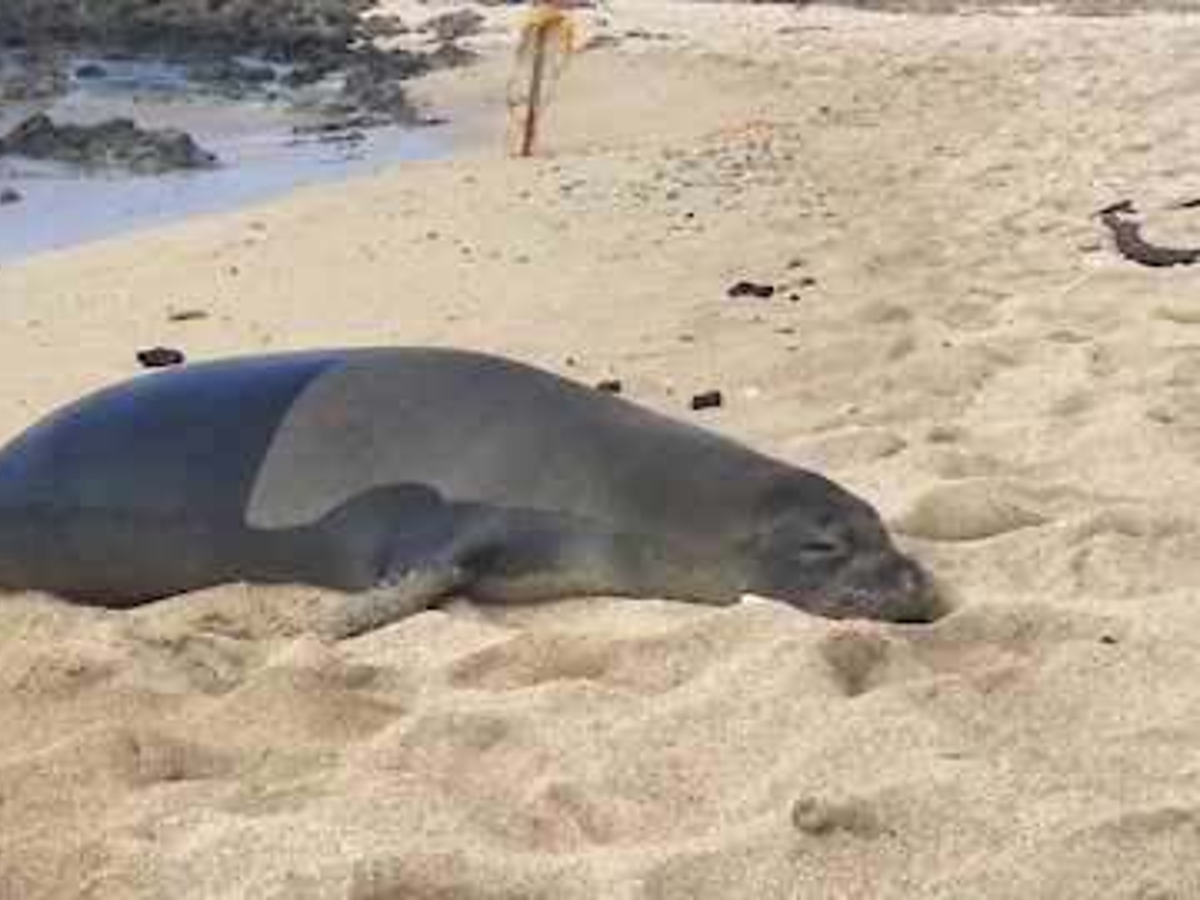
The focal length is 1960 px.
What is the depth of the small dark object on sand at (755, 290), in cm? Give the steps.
Edges: (728, 288), (776, 290)
Physical size ≈ 17.8 cm
Size in the image = sqrt((776 - 728)^2 + (290 - 288)^2) = 48 px
Depth = focal length * physical size / size in the image = 1960 * 17.8 / 48 = 726.8 cm
